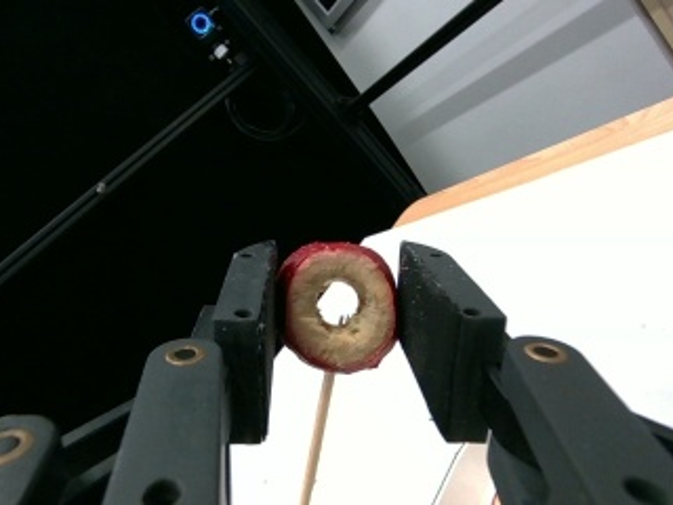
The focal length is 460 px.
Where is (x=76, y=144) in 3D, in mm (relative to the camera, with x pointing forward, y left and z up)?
(1153, 690, 288)

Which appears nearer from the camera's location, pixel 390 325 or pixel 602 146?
pixel 390 325

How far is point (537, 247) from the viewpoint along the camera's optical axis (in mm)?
336

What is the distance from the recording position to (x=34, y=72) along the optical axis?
1117 millimetres

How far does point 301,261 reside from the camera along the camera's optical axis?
0.329ft

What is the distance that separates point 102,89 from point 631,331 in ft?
4.431

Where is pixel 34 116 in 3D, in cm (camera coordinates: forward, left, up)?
(110.2, 77.4, 34.8)

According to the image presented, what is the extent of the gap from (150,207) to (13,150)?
35.5 cm

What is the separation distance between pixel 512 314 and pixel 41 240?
1132 mm

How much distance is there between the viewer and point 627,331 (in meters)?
0.231

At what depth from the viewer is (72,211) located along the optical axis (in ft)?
3.637

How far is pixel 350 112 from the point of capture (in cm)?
153.8

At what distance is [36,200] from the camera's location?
3.538 feet

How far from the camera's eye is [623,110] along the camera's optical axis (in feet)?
4.675

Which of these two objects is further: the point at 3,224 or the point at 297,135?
the point at 297,135

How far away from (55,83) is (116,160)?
9.76 inches

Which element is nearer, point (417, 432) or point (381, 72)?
point (417, 432)

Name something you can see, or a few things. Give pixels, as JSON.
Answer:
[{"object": "skewer", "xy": [318, 442]}]
